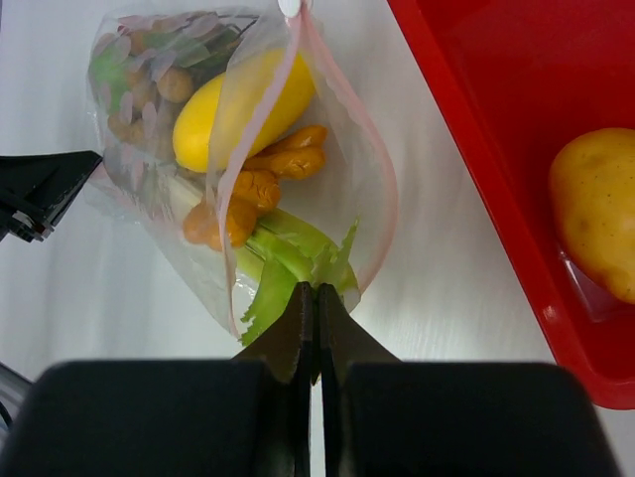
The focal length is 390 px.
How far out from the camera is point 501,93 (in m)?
0.256

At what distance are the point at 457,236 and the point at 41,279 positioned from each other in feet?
1.739

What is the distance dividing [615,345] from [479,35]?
0.684ft

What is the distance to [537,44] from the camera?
246 millimetres

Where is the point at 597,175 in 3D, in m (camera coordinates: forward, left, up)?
(0.187, -0.134, 0.033)

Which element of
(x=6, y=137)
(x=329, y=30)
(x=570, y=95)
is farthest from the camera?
(x=6, y=137)

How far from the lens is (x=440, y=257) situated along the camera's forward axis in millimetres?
277

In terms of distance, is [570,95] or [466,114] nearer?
[466,114]

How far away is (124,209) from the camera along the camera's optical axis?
42.9cm

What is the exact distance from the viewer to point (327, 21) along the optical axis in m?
0.315

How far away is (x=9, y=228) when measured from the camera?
312mm

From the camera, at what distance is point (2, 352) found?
0.562m

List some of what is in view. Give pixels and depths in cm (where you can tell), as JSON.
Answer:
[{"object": "tan potato", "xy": [600, 209], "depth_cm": 18.4}, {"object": "pink-red zip strip", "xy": [391, 190]}]

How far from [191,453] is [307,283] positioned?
0.378 feet

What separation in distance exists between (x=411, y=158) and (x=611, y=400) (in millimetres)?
186

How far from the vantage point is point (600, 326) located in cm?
22.3

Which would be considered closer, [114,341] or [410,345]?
[410,345]

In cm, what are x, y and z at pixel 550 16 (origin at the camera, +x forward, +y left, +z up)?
(24.3, -14.4, 14.3)
